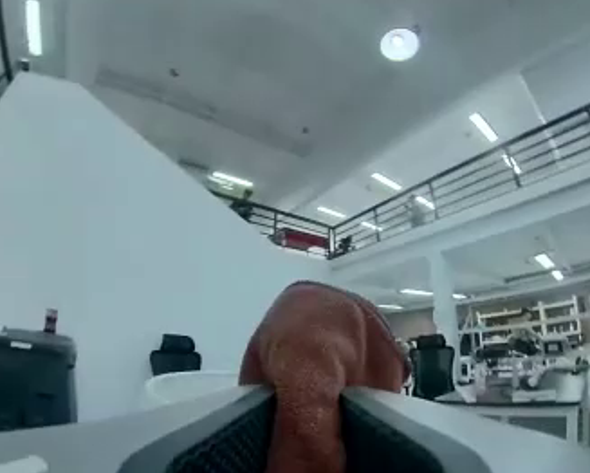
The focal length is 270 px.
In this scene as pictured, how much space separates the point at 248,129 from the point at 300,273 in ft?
12.24

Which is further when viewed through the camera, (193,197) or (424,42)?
(424,42)

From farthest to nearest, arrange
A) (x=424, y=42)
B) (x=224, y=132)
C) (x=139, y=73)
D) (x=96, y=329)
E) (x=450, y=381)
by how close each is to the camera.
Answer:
(x=224, y=132), (x=139, y=73), (x=424, y=42), (x=450, y=381), (x=96, y=329)

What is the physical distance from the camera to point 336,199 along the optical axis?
731.8 centimetres

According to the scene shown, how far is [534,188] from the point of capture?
238.6 cm

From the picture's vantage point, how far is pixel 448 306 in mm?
2907

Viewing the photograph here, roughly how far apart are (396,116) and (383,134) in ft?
1.56

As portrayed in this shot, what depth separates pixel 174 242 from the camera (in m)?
2.48

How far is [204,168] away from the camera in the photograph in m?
6.87

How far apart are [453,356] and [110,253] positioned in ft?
10.99

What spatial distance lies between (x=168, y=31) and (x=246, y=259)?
4.13 metres

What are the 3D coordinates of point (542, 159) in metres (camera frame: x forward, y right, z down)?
(2.673, 3.159, -1.055)

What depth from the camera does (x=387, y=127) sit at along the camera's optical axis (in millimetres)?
4965

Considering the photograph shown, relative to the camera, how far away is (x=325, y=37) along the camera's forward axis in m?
3.81

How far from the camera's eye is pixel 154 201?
8.114 feet

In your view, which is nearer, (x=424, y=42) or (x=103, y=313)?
(x=103, y=313)

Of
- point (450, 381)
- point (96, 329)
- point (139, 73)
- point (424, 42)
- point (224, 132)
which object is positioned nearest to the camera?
point (96, 329)

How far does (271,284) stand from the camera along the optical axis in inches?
120.76

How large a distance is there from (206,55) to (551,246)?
630.6cm

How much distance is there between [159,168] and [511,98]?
17.820 ft

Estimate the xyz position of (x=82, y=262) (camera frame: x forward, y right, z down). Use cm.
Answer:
(187.5, -169.8, 18.4)

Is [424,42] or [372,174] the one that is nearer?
[424,42]

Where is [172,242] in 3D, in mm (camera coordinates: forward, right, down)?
(2472, -1161, 50)
